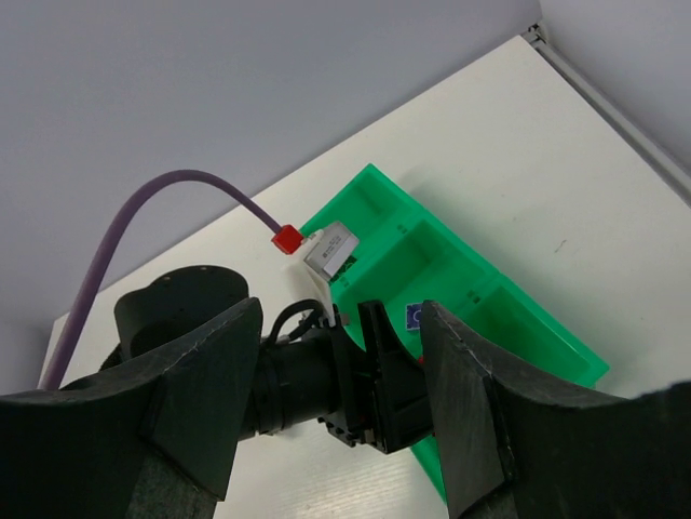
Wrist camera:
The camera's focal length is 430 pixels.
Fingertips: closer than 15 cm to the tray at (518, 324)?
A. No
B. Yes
A
